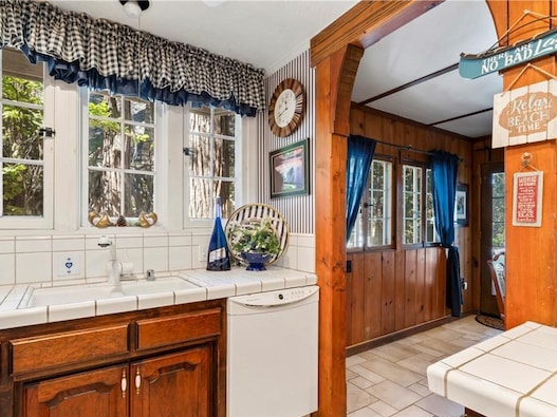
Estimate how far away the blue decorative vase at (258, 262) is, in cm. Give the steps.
Endpoints: (241, 255), (271, 256)
Physical size: about 20.3 cm
Size in the image = sqrt((271 - 241)^2 + (256 - 255)^2) = 30 px
Focal length: about 310 px
Distance = focal length * physical size / size in the image = 310 * 20.3 / 30 = 209.8 cm
